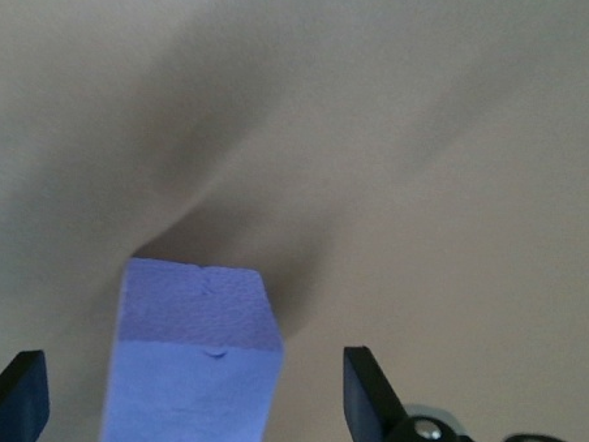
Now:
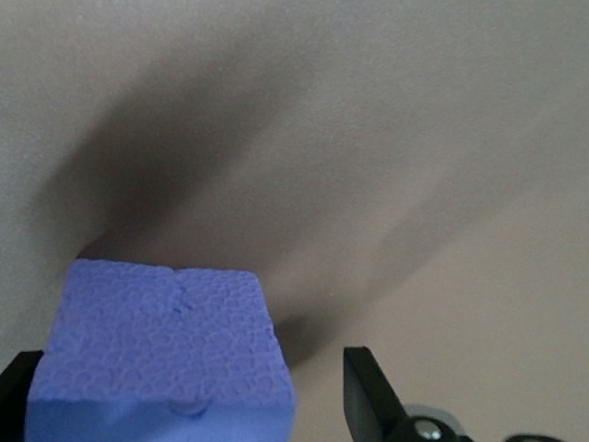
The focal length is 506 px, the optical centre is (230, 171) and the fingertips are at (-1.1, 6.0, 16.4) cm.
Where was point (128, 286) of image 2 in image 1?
[169, 276]
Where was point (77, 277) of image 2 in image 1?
[134, 269]
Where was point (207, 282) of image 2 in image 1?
[224, 276]
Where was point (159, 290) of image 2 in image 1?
[191, 280]
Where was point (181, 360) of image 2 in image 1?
[209, 323]
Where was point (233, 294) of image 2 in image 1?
[242, 284]
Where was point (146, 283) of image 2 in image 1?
[182, 275]
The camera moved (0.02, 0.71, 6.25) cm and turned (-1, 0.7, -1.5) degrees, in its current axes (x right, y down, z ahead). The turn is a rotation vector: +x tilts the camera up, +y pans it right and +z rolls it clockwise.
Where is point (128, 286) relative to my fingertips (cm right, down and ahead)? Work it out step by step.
In image 1: (169, 276)
Lens distortion: small
Without the rotation = (169, 276) rotated by (1, -0.7, 1.5) degrees = (160, 265)
Disparity in x = 160 - 128 = 32 px
Pixels from centre = 160 - 230 = -70 px
Depth = (focal length * move right - pixels from centre * move ahead) / disparity = (506 * 0.02 - (-70) * 6.25) / 32 = (10.12 - (-437.5)) / 32 = 447.62 / 32 = 14.0 cm
Right of the camera = (x - centre x) * depth / focal length = (128 - 230) * 14.0 / 506 = -2.8 cm
Down from the camera = (y - centre y) * depth / focal length = (286 - 171) * 14.0 / 506 = 3.2 cm
Offset = (right, down, depth) - fingertips = (-2.8, 3.2, 14.0) - (-1.1, 6.0, 16.4) = (-1.7, -2.8, -2.4) cm
Between the fingers? no
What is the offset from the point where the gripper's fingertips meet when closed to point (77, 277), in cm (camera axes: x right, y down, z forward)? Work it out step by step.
In image 1: (134, 269)
Lens distortion: small
Without the rotation = (134, 269) rotated by (1, -0.7, 1.5) degrees = (125, 257)
Disparity in x = 125 - 77 = 48 px
Pixels from centre = 125 - 230 = -105 px
Depth = (focal length * move right - pixels from centre * move ahead) / disparity = (506 * 0.02 - (-105) * 6.25) / 48 = (10.12 - (-656.25)) / 48 = 666.37 / 48 = 13.9 cm
Right of the camera = (x - centre x) * depth / focal length = (77 - 230) * 13.9 / 506 = -4.2 cm
Down from the camera = (y - centre y) * depth / focal length = (277 - 171) * 13.9 / 506 = 2.9 cm
Offset = (right, down, depth) - fingertips = (-4.2, 2.9, 13.9) - (-1.1, 6.0, 16.4) = (-3.1, -3.1, -2.5) cm
Between the fingers? no
